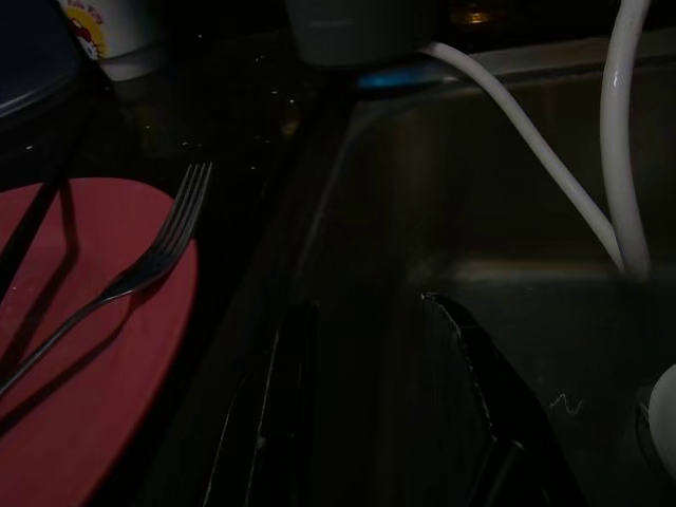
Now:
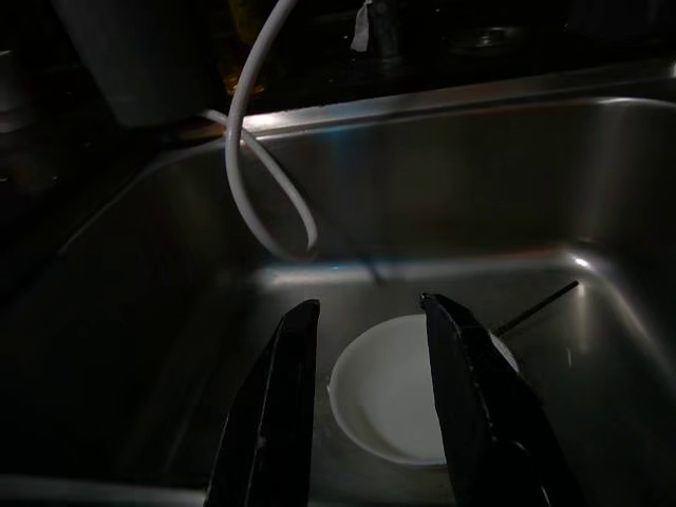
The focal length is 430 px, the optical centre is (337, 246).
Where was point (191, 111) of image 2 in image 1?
[413, 44]
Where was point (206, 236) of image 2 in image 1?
[410, 217]
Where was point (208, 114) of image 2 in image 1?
[435, 49]
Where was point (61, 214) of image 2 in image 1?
[291, 193]
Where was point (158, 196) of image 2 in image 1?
[368, 164]
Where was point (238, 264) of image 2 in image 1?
[434, 252]
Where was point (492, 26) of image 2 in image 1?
out of view
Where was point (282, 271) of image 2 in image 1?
[492, 264]
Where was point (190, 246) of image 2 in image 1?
[393, 231]
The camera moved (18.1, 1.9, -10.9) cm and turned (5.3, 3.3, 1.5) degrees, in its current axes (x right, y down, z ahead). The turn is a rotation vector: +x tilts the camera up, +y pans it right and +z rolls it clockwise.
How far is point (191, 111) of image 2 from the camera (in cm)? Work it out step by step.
Match in image 1: (413, 44)
Lens distortion: small
Without the rotation = (413, 44) rotated by (-5.3, -3.3, -1.5) degrees = (381, 91)
Shift in x = 381 - 191 = 190 px
Pixels from centre = 381 - 337 = 44 px
Depth = (focal length × move right - pixels from centre × move ahead) / shift = (430 × 18.1 - 44 × (-10.9)) / 190 = (7783 - (-479.6)) / 190 = 8262.6 / 190 = 43.5 cm
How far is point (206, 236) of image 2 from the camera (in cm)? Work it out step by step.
Match in image 1: (410, 217)
Lens distortion: small
Without the rotation = (410, 217) rotated by (-5.3, -3.3, -1.5) degrees = (384, 255)
Shift in x = 384 - 206 = 178 px
Pixels from centre = 384 - 337 = 47 px
Depth = (focal length × move right - pixels from centre × move ahead) / shift = (430 × 18.1 - 47 × (-10.9)) / 178 = (7783 - (-512.3)) / 178 = 8295.3 / 178 = 46.6 cm
